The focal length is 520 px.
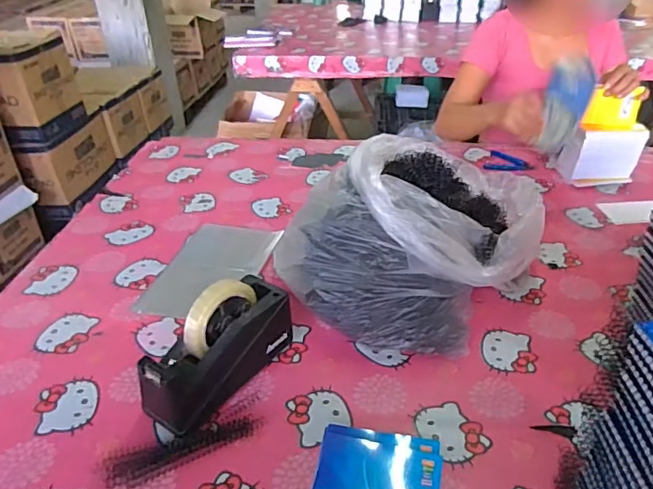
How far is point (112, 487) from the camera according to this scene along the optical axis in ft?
1.92

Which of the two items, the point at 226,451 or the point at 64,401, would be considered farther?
the point at 64,401

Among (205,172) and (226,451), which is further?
(205,172)

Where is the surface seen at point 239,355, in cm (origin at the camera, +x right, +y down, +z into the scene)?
(-11.0, 14.1, 66.7)

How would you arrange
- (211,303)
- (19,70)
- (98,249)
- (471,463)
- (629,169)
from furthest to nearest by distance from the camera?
(19,70) → (629,169) → (98,249) → (211,303) → (471,463)

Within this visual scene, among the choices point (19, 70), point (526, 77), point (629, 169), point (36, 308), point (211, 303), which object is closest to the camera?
point (211, 303)

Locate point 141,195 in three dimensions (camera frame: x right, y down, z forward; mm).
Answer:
(-409, -109, 1172)

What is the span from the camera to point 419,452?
581 mm

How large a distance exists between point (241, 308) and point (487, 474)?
0.36m

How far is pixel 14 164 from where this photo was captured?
237.8 cm

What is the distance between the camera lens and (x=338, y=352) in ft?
2.42

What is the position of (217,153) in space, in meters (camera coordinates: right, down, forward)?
(-0.279, -0.233, 1.342)

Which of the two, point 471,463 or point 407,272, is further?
point 407,272

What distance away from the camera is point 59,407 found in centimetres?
68.6

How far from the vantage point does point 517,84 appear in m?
1.25

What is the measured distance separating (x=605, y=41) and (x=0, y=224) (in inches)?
91.16

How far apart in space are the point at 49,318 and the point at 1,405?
0.557 ft

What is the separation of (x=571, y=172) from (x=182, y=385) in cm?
95.0

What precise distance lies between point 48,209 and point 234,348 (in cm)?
226.8

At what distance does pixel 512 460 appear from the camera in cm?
58.6

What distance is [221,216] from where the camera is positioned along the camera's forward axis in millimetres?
1076

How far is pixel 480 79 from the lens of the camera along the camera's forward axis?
1.25 metres

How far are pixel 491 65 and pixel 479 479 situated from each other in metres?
1.03
